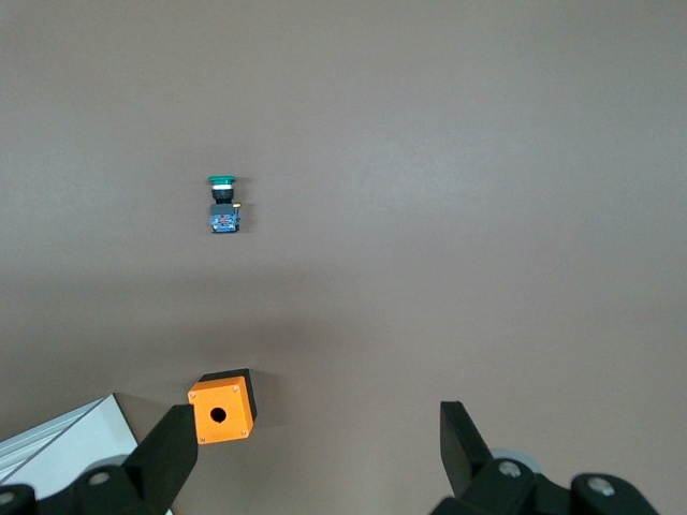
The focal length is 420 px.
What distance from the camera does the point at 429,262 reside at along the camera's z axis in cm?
60.6

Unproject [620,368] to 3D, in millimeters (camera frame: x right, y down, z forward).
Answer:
(417, 166, 624)

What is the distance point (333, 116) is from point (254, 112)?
0.110 meters

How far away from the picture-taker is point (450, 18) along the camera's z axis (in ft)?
1.870

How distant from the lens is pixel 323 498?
64.4cm

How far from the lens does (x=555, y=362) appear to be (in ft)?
2.044

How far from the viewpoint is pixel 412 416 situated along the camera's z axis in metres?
0.631

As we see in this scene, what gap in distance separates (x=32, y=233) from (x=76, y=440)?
0.302m

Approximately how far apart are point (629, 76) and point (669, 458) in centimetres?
57.9

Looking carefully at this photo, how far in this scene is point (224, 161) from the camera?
590mm

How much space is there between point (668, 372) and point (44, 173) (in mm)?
968

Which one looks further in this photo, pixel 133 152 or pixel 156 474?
pixel 133 152

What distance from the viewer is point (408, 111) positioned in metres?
0.583

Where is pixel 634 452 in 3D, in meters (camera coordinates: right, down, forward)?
(0.448, 0.300, 0.638)

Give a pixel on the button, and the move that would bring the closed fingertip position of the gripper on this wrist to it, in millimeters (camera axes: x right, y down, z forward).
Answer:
[223, 204], offset (-158, -136, 410)

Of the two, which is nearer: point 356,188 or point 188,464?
point 188,464

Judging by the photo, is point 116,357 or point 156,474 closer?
point 156,474

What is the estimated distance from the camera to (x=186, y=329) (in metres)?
0.614
